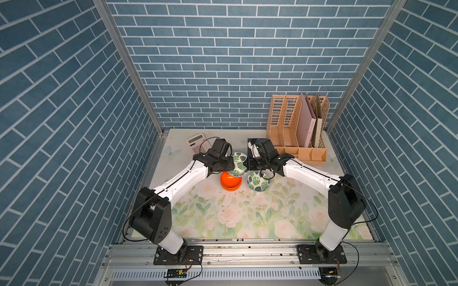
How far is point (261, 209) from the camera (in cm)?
88.5
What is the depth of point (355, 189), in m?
0.468
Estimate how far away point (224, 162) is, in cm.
73.4
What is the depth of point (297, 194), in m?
0.939
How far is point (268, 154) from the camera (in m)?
0.687
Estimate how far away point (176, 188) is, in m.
0.486
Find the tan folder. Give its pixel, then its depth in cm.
(318, 132), 94.8 cm
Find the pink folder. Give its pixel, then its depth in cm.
(307, 119), 89.9 cm
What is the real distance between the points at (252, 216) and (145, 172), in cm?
69.7
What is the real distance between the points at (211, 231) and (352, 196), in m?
0.606
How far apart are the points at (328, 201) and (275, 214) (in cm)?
42.2
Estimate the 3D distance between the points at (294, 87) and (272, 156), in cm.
53.6
